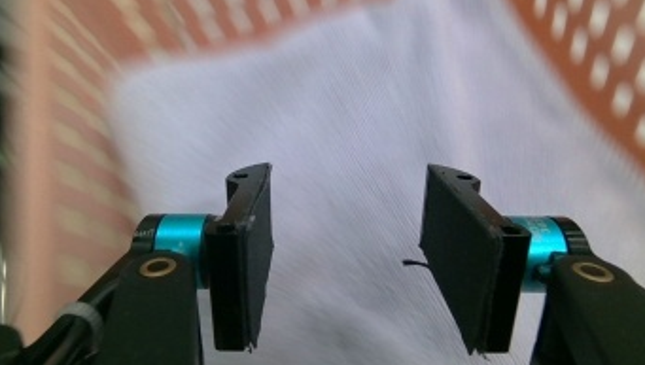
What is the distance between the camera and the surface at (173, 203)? 20.9 cm
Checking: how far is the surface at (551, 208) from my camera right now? 19.7 cm
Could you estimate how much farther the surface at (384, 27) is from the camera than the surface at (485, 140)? 3.5 cm
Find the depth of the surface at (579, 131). 21.1 cm
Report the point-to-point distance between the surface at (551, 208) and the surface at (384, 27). 13.8 cm
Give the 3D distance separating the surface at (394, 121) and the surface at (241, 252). 16.4 cm
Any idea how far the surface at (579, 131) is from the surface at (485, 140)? 4.7 cm
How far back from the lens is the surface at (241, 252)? 7.5 cm
